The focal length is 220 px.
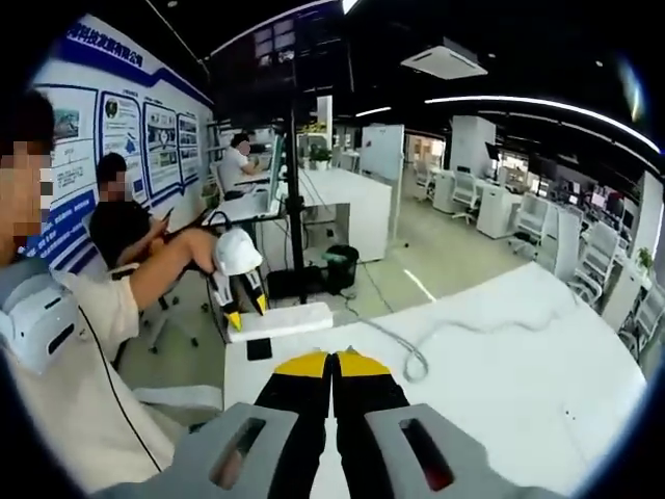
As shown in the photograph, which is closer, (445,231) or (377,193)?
(377,193)

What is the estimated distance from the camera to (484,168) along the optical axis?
429.9 centimetres

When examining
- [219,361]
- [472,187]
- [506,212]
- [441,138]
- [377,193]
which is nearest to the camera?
[219,361]

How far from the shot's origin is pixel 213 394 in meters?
0.353

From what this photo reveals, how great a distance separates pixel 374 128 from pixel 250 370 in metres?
2.649

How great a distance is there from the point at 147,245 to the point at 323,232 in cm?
209.8

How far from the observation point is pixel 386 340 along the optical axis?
0.407 meters

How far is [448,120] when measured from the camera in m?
4.473

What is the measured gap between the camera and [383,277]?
193.4cm

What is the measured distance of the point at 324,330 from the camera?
43.6cm

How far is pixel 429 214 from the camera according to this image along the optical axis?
3619 millimetres

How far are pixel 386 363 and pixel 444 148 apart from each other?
6.056 m

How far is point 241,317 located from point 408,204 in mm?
4287

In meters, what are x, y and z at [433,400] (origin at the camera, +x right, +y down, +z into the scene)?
(0.171, 0.249, 0.276)

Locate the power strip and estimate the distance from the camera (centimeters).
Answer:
(283,319), 44.3 centimeters

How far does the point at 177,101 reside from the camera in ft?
6.408

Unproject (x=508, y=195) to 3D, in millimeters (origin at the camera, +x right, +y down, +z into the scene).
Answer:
(2644, -847, 2404)

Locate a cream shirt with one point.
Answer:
[73, 416]

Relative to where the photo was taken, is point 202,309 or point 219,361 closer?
point 219,361
